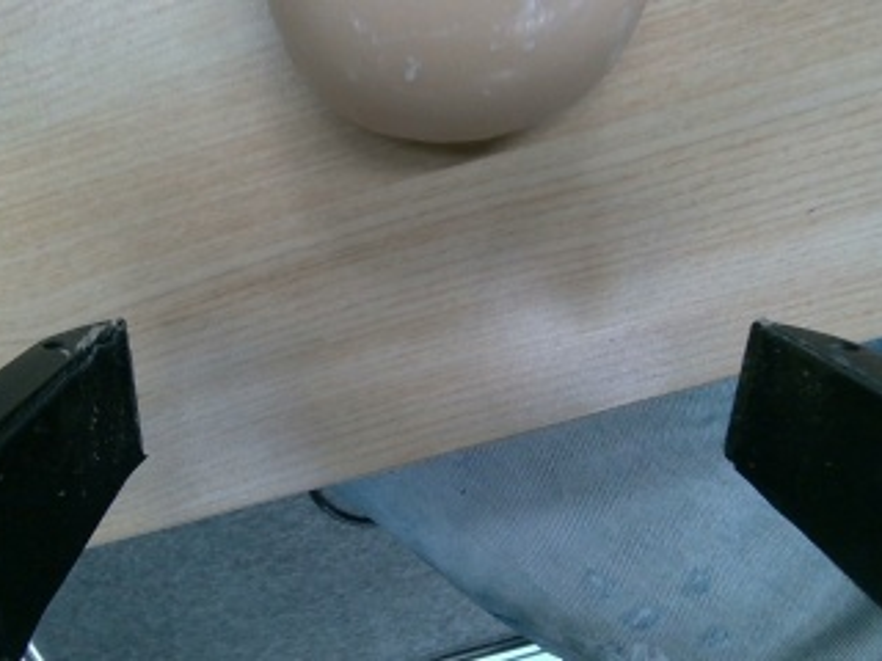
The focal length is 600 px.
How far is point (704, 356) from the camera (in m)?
0.12
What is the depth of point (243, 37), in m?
0.10
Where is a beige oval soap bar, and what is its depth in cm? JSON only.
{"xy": [436, 70], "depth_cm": 7.8}
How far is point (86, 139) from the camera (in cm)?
10.1
